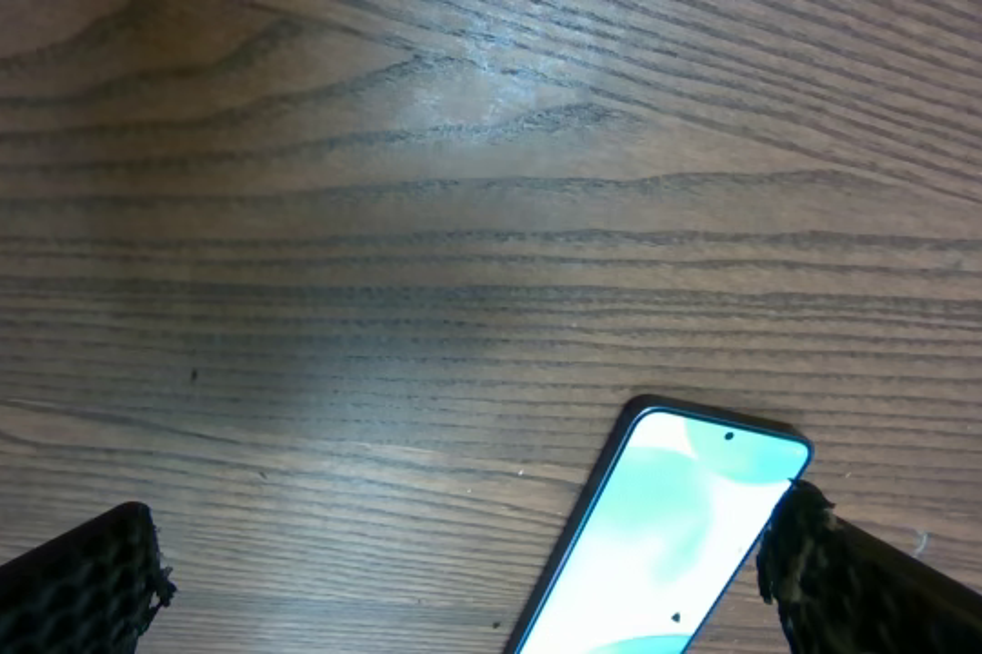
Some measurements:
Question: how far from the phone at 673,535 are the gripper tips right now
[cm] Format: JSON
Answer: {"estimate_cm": 16.2}

